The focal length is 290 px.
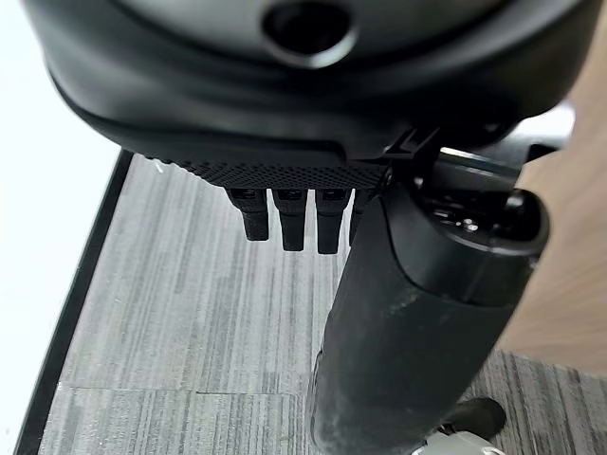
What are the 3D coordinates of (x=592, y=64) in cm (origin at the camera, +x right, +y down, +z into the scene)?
(14.0, -8.8, 14.3)

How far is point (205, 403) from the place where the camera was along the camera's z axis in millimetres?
538

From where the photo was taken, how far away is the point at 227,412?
52.8cm

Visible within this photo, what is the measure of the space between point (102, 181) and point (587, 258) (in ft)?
3.11

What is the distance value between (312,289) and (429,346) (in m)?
0.55

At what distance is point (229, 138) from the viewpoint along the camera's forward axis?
0.179ft

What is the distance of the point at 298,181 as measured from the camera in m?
0.08

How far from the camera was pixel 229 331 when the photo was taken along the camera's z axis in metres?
0.59

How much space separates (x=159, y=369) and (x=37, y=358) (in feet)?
0.81

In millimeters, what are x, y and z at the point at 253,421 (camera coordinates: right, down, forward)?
(-114, 330, 517)

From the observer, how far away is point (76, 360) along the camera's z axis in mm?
600

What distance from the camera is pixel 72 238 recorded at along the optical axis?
660 mm

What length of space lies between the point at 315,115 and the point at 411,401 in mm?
69

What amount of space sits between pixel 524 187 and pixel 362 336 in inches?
7.91

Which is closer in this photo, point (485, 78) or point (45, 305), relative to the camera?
point (485, 78)

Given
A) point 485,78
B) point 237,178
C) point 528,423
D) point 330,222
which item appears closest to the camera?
point 485,78

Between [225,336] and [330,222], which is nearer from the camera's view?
[330,222]

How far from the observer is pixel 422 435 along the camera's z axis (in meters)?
0.08

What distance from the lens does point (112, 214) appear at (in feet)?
2.43

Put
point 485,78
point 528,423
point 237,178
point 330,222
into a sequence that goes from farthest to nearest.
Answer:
point 528,423 → point 330,222 → point 237,178 → point 485,78

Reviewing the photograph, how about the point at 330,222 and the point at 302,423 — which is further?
the point at 302,423

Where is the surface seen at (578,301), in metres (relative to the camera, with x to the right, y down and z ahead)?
(0.280, 0.068, 0.307)

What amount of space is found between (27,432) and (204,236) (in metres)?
0.49
